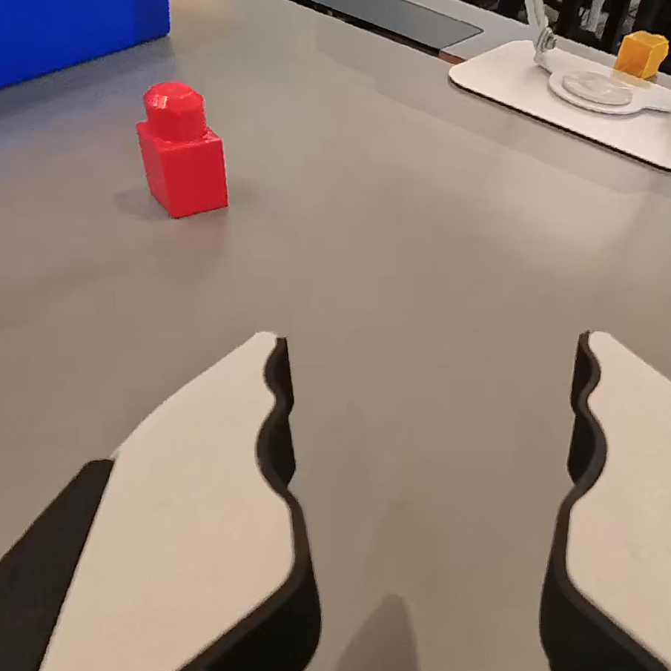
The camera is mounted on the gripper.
Relative to the camera, the orange block at (640, 53) sits at a depth of 54.5 cm.
The z-distance from the camera to the red block at (182, 153) is 32.0 cm.
Looking through the camera, the counter at (496, 253) is about 33.2 cm away.
The Euclidean distance from the counter at (496, 253) to point (89, 250) measures 20.8 cm.
The range from the camera to point (489, 548) is 19.9 cm.
